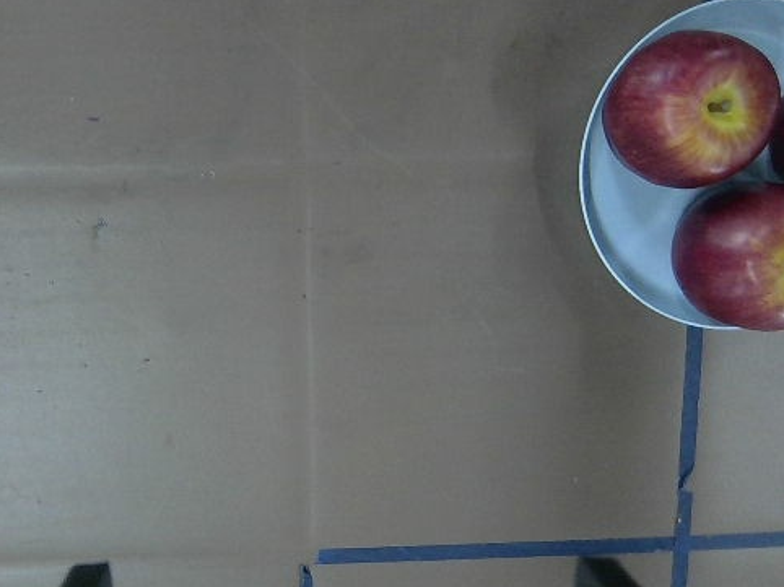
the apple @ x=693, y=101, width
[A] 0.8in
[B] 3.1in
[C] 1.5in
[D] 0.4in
B
